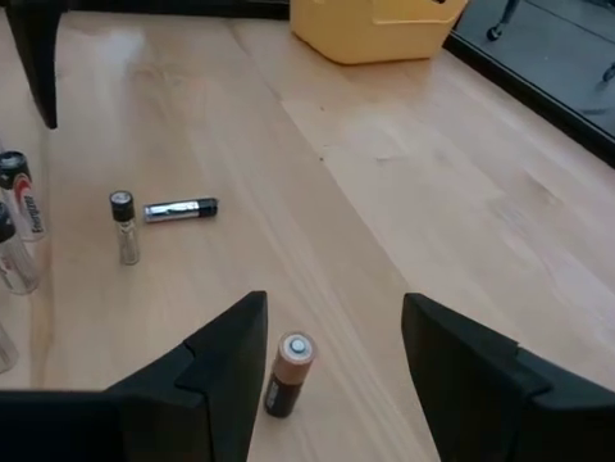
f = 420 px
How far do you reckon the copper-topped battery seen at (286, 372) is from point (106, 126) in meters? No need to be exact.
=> 0.25
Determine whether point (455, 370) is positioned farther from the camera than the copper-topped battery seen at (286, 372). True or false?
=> False
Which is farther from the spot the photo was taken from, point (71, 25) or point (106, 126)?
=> point (71, 25)
